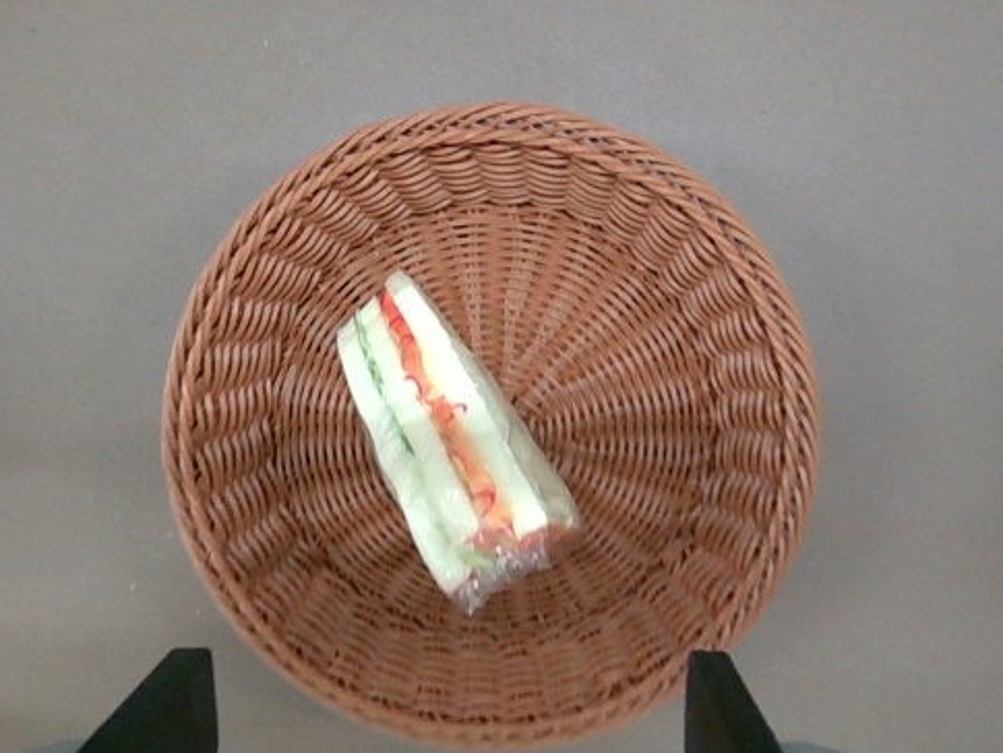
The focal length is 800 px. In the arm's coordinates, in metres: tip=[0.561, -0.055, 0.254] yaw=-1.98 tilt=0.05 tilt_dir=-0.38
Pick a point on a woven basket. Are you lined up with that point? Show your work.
Woven basket: at (623, 303)
Where the gripper would land: (481, 509)
Gap right in the image ≈ 0.066 m
Gap up in the image ≈ 0.074 m
Image right, in the arm's axes = (cos(yaw), sin(yaw)) = (cos(-1.98), sin(-1.98)) = (-0.398, -0.917)
Image up, in the arm's axes = (-sin(yaw), cos(yaw)) = (0.917, -0.398)
Move = gap right × image right + gap up × image up = 0.066 × (-0.398, -0.917) + 0.074 × (0.917, -0.398) = (0.042, -0.090) m
New position = tip + move = (0.561, -0.055) + (0.042, -0.090) = (0.603, -0.145) m
Length of the move = √(0.042² + (-0.090)²) = 0.099 m
Lined up (within 0.02 m)? 0.099 ≥ 0.02, so no
